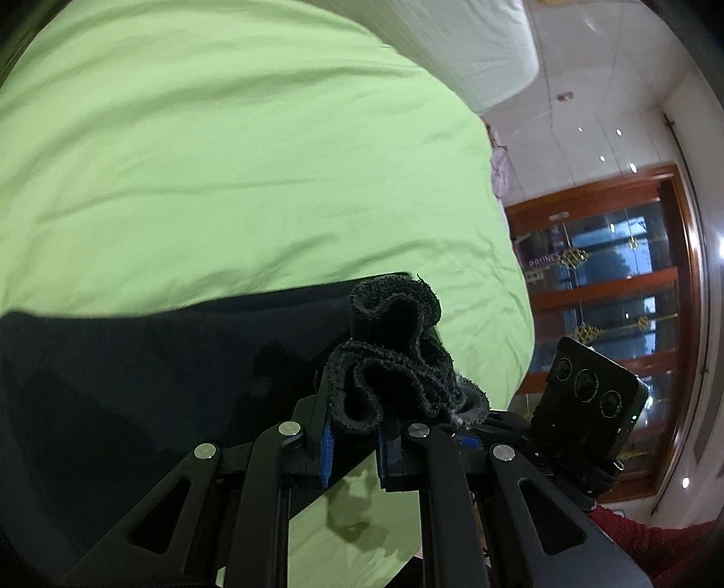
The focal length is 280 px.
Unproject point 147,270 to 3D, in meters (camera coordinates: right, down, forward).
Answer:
(-0.111, -0.017, 0.117)

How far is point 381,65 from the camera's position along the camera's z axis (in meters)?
0.29

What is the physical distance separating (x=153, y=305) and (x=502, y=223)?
76.4cm

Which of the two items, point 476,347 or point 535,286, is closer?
point 476,347

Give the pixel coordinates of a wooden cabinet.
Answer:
(634,290)

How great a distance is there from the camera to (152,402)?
11.8 cm

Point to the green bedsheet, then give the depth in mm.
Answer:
(226, 158), 152 mm

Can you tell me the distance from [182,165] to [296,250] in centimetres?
10.0

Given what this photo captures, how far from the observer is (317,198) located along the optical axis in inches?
8.31

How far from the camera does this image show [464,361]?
0.37 m

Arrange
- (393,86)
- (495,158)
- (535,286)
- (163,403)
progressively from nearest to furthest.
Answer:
1. (163,403)
2. (393,86)
3. (495,158)
4. (535,286)

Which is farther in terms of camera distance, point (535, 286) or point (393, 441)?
point (535, 286)

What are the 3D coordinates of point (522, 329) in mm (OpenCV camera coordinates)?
(428, 66, 628)

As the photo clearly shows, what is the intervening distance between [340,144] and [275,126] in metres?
0.07

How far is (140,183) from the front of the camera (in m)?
0.11

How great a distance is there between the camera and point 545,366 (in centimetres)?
214.6

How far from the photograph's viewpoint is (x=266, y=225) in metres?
0.18

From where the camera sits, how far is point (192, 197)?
13.6 cm

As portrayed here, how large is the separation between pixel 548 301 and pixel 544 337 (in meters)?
0.36
